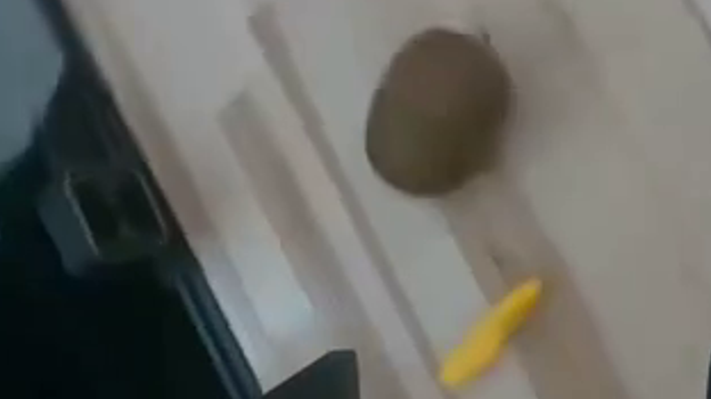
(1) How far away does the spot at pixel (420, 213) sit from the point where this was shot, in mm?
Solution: 332 mm
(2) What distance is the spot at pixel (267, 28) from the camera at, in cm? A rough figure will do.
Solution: 37 cm
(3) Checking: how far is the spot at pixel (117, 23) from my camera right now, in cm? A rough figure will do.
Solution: 42 cm
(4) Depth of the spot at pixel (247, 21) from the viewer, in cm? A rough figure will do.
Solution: 37 cm
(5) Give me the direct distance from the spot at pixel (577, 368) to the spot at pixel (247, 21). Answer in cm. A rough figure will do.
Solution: 22 cm
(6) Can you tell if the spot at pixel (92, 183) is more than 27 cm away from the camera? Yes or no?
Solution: yes
